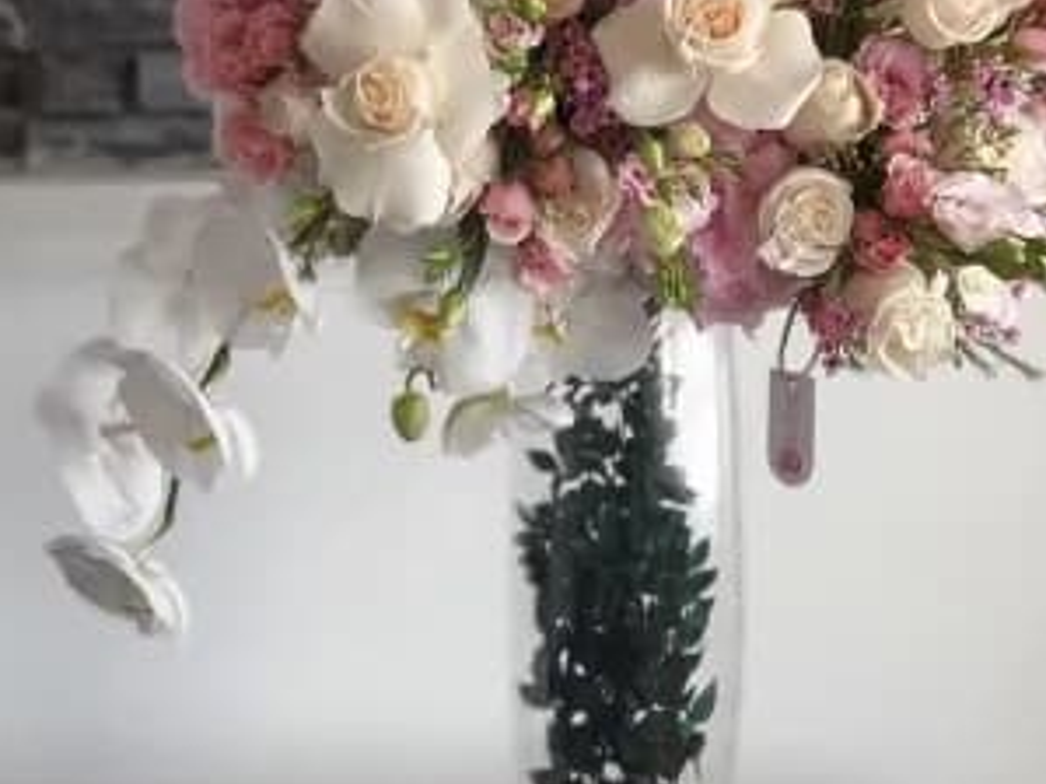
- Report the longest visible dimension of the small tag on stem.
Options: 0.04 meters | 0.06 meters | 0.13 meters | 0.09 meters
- 0.06 meters
